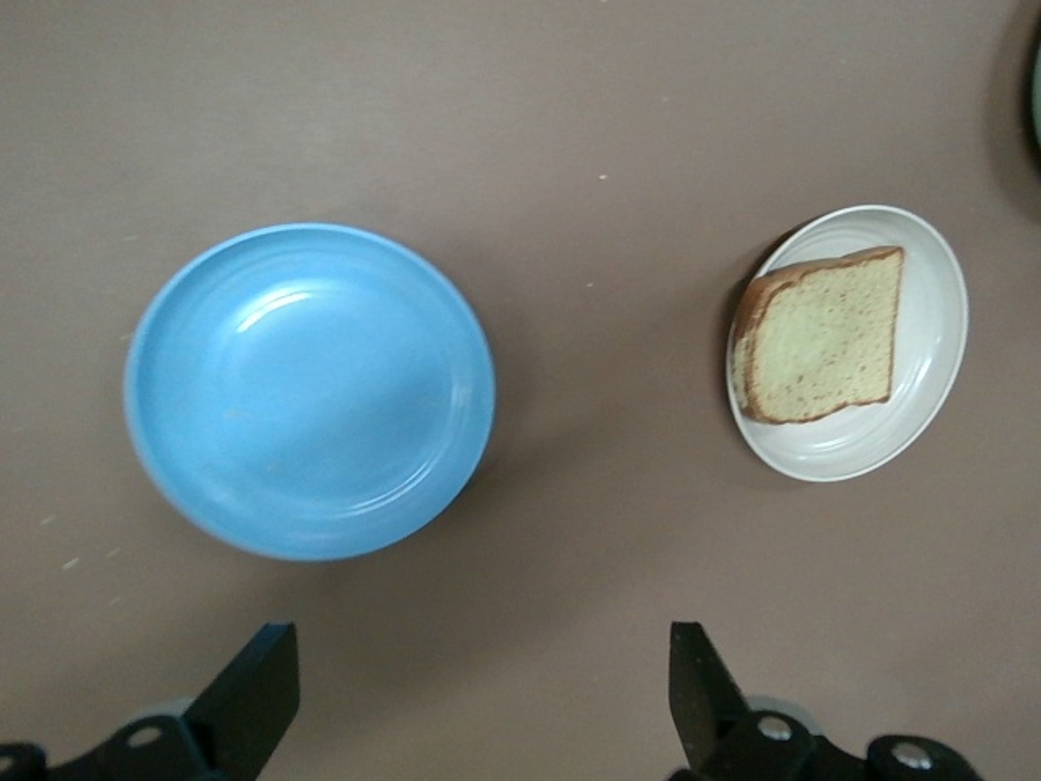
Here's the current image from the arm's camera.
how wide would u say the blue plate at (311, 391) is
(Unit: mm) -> 200 millimeters
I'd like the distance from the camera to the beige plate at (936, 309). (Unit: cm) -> 45.5 centimeters
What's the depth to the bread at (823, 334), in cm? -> 42.4 centimeters
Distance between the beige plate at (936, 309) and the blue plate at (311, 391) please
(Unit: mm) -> 438 millimeters
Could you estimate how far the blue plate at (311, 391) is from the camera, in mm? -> 372 millimeters
